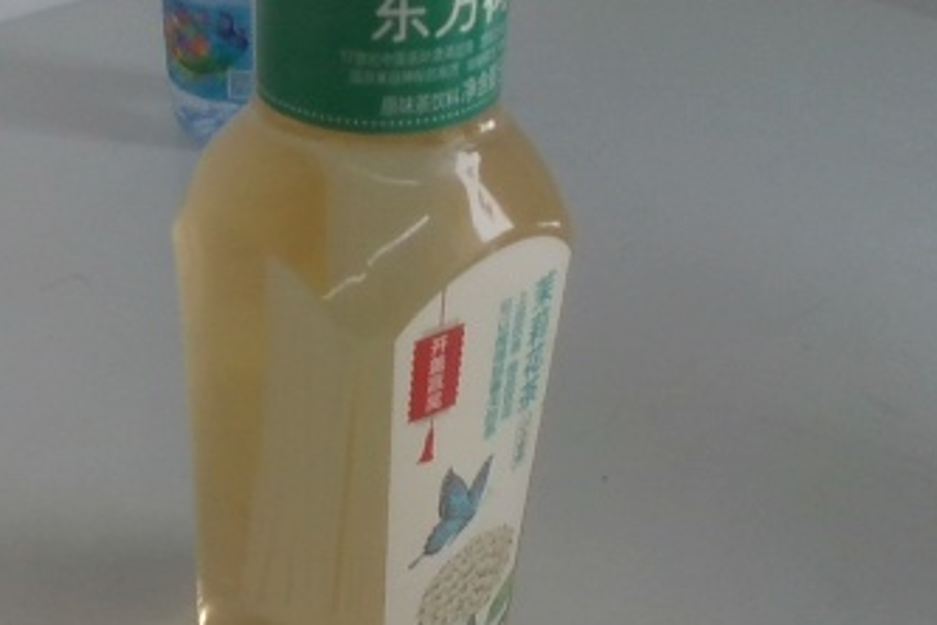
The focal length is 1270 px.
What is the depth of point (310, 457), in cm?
22.7
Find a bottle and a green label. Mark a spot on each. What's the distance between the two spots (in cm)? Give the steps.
Bottle: at (370, 226), depth ≈ 19.9 cm
Green label: at (375, 26), depth ≈ 18.5 cm
Gap in the image plane ≈ 2.7 cm
Depth gap = 19.9 − 18.5 = 1.4 cm
Distance = √(gap in the image plane² + depth gap²) = √(2.7² + 1.4²) = 3.0 cm
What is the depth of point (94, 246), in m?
0.466
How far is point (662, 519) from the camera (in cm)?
35.2
